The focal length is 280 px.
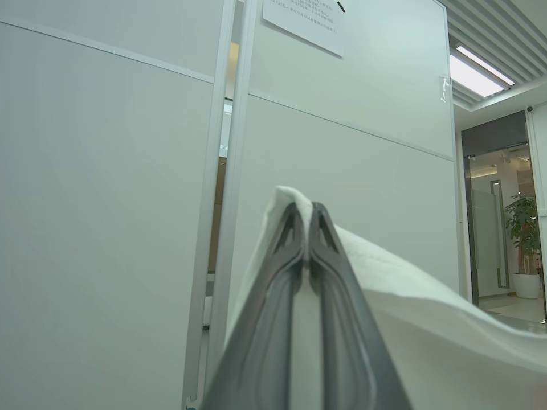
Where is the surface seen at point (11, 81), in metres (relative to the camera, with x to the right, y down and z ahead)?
(-0.499, -0.236, 0.535)

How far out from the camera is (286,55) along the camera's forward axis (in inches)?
31.43

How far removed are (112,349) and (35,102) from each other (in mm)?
509

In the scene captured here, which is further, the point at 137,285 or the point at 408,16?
the point at 408,16

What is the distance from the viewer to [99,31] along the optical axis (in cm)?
60.6

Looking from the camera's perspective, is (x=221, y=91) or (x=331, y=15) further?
(x=331, y=15)

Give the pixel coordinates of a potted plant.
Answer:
(522,239)

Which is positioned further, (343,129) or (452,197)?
(452,197)

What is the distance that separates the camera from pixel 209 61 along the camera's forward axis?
0.706 meters

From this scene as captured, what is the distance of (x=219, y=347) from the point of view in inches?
25.40

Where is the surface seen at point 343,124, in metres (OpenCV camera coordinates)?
(0.229, -0.263, 0.877)

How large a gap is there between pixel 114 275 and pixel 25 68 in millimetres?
443

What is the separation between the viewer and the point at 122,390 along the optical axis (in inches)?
22.71

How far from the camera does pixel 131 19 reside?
635mm

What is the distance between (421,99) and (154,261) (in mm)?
1111

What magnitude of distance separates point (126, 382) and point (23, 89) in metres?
0.612

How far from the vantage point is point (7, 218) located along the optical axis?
1.714 ft

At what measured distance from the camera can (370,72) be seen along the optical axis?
37.22 inches
